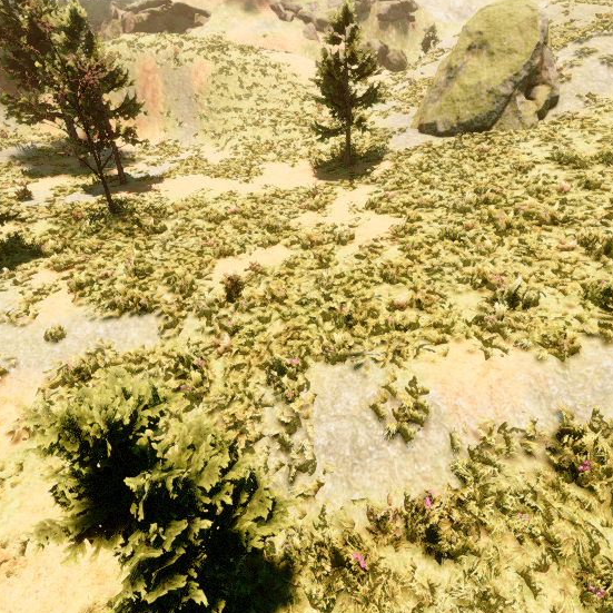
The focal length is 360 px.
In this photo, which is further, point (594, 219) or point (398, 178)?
point (398, 178)

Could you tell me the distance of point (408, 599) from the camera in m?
3.94

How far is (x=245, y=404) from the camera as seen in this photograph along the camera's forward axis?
6.39 meters

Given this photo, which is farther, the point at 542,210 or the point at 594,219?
the point at 542,210

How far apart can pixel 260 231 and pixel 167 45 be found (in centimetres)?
2056

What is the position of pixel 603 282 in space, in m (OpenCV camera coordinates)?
(5.04, -0.42, 5.88)

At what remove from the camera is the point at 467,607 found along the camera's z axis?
3.70 meters

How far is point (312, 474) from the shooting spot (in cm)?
520

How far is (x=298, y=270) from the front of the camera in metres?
9.15

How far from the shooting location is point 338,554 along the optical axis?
168 inches

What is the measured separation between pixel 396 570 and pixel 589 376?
368cm

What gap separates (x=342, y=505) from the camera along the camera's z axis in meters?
4.86

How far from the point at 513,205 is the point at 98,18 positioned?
43.6 meters

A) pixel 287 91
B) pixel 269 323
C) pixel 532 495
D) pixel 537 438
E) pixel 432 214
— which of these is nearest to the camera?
pixel 532 495

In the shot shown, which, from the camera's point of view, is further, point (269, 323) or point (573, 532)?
point (269, 323)

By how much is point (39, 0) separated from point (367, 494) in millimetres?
21582

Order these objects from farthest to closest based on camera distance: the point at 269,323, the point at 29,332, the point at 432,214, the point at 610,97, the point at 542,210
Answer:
the point at 610,97
the point at 432,214
the point at 542,210
the point at 29,332
the point at 269,323

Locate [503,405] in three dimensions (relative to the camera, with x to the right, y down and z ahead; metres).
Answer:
(2.81, 1.41, 5.02)

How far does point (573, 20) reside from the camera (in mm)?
17938

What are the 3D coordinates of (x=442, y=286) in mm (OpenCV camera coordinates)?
(2786, -417, 7207)

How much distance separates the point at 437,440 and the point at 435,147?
44.9 ft

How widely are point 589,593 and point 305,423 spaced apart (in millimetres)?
3772

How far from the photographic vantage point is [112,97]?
2336 cm
